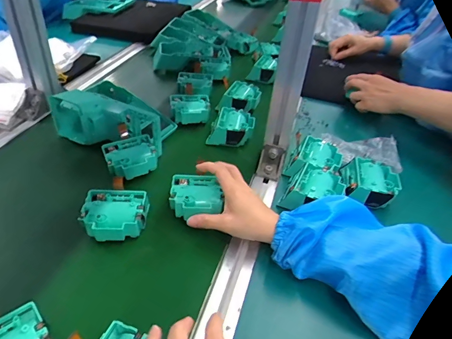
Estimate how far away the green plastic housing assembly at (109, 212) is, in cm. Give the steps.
Endpoints: (77, 217), (146, 217)
True span ~ 8.7 cm
Apparent span = 146 - 77 = 69 px
Focal length ~ 350 px
Distance from the camera = focal length * true span / apparent span = 350 * 8.7 / 69 = 44.1 cm
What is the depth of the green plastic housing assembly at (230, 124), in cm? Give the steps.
Endpoints: (211, 126), (254, 126)
True span ~ 7.8 cm
Apparent span = 254 - 211 = 43 px
Distance from the camera = focal length * true span / apparent span = 350 * 7.8 / 43 = 63.5 cm
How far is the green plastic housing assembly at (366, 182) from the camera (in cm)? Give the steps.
Endpoints: (341, 166), (396, 196)
True span ~ 9.3 cm
Apparent span = sqrt((396 - 341)**2 + (196 - 166)**2) = 63 px
Distance from the camera = focal length * true span / apparent span = 350 * 9.3 / 63 = 51.7 cm
